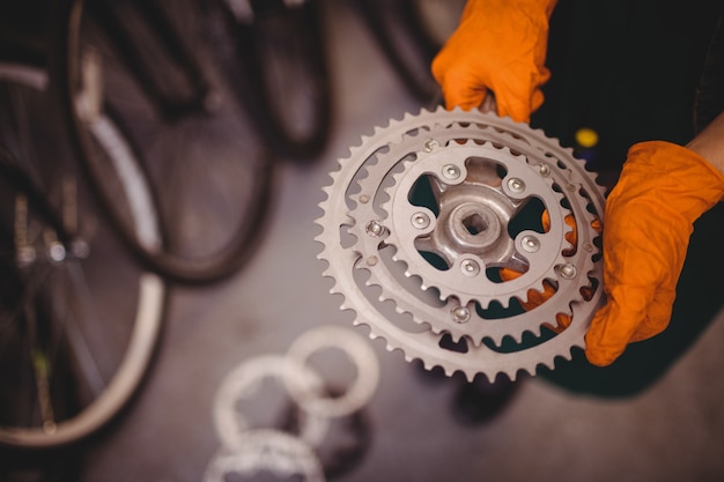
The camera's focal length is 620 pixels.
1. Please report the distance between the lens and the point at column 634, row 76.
approx. 0.539 m
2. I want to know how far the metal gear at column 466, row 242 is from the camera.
approx. 0.392 m
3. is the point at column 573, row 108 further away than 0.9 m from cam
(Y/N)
N
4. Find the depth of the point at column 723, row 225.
approx. 0.511 m
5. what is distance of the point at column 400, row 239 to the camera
approx. 0.388 m
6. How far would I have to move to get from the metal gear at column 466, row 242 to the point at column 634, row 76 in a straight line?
approx. 0.266 m
